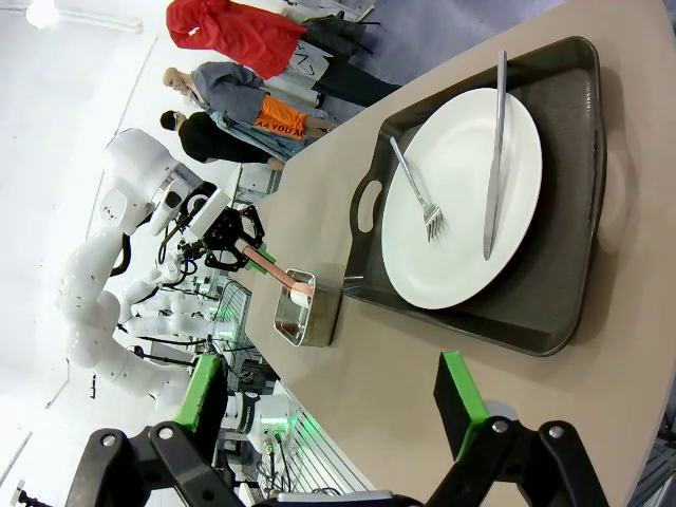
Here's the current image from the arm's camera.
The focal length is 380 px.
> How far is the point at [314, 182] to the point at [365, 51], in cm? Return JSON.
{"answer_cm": 277.8}
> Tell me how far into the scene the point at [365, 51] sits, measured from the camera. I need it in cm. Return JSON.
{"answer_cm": 310.8}
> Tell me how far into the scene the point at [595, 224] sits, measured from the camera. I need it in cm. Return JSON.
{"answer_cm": 24.9}
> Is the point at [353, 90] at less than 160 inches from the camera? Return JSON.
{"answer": true}
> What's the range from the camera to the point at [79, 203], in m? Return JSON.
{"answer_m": 3.868}
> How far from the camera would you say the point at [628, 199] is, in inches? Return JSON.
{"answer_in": 9.4}
